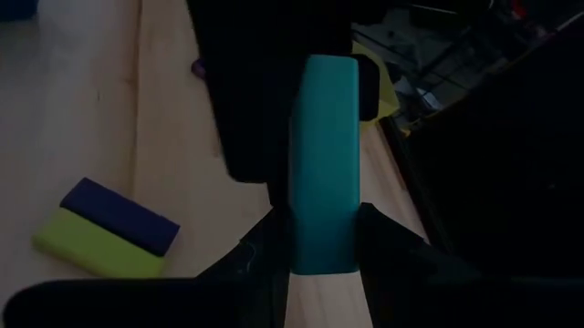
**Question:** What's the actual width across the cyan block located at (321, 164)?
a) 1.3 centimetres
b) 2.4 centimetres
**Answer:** b

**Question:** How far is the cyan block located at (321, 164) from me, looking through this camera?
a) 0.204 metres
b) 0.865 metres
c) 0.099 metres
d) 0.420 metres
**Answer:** c

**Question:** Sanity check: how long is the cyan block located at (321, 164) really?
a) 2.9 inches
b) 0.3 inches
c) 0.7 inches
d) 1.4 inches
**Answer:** a

